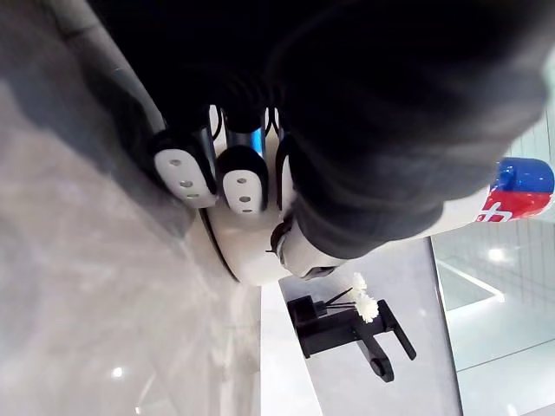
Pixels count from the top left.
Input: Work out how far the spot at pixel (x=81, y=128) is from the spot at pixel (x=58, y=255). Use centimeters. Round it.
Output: 4 centimeters
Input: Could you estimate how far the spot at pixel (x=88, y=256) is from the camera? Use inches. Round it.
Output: 3 inches
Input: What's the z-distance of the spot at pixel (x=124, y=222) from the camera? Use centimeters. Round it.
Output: 8 centimeters
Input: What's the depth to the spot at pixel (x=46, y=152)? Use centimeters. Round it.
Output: 6 centimeters
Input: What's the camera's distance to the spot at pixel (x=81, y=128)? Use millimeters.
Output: 72 millimeters
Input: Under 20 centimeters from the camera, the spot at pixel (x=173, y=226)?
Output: yes
